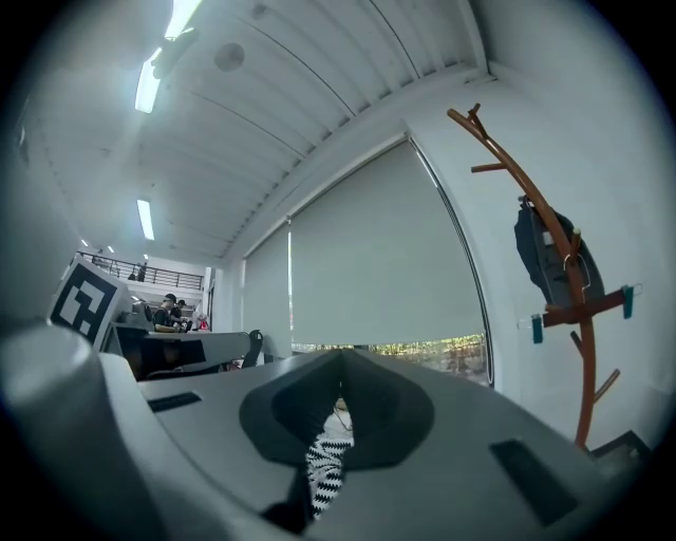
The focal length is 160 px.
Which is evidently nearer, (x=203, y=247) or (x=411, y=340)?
(x=411, y=340)

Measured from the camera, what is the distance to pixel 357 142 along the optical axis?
1249 millimetres

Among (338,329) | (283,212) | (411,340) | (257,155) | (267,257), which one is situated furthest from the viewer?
(267,257)

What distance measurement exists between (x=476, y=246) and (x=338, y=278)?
1.019 metres

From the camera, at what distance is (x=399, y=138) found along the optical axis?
1152 mm

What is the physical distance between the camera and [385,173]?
1242 mm

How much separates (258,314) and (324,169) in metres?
2.201

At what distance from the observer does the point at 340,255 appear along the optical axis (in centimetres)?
140.0

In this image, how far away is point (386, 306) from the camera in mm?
1058

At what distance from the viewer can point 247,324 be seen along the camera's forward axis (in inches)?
98.49

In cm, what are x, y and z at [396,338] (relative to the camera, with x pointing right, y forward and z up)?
(35.9, 97.1, -42.7)

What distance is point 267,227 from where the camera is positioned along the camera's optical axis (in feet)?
7.617

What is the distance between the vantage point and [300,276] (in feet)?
5.652

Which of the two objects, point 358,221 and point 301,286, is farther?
point 301,286

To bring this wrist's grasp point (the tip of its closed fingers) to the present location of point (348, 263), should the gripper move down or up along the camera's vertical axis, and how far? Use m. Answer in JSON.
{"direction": "up", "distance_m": 0.133}

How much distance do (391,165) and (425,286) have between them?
1.075m

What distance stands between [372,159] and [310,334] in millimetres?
1822

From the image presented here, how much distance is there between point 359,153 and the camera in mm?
1343

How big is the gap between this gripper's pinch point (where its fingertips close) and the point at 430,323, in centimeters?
95.9

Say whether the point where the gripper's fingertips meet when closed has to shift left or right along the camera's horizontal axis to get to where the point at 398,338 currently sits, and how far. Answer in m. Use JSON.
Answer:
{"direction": "right", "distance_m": 0.377}

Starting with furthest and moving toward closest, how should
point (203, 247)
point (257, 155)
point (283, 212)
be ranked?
point (203, 247) → point (283, 212) → point (257, 155)

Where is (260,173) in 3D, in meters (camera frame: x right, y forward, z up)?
(-1.022, 1.698, 1.254)

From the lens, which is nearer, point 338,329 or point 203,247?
point 338,329

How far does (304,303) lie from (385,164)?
1550 millimetres

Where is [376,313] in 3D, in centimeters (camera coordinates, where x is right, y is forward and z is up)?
(24.6, 109.2, -28.2)

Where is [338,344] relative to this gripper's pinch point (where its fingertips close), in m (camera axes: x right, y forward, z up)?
(-0.018, 1.140, -0.537)

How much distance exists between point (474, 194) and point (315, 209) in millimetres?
1549
